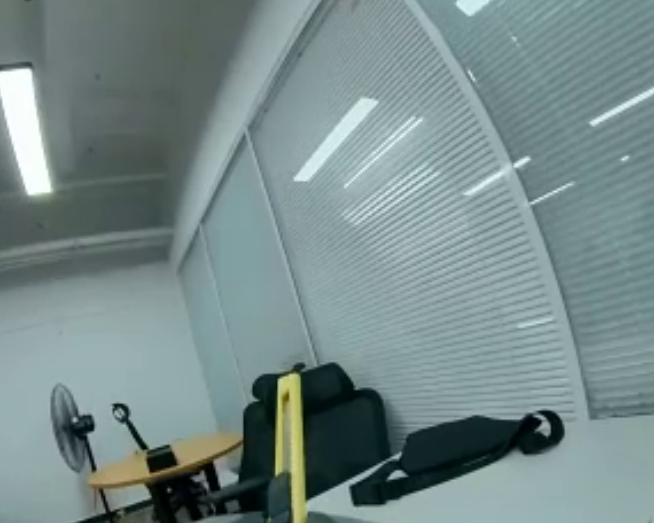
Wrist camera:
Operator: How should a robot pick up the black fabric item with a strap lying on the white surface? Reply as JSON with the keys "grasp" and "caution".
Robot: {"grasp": "Pinch the thick middle part of the fabric and lift slowly", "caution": "Keep the loose strap from snagging on anything nearby"}
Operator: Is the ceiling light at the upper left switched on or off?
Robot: The ceiling light at the upper left is switched on.
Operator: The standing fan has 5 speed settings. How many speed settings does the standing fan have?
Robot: 5 speed settings
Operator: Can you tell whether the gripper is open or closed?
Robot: Not clear from this view
Operator: Check whether the distance from the camera to the point at (159, 425) exceeds 1.2 m. Return a boolean.
Robot: true
Operator: Please report the distance between the lens and the spot near (285, 466). Give it in metres.
Robot: Its depth is about 0.11 m.
